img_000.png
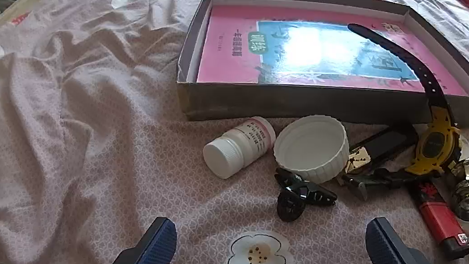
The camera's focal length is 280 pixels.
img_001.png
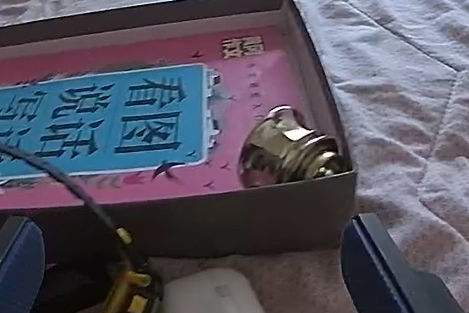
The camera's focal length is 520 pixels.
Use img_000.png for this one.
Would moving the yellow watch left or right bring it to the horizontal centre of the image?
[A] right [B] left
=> [B] left
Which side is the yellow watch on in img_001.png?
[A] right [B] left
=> [B] left
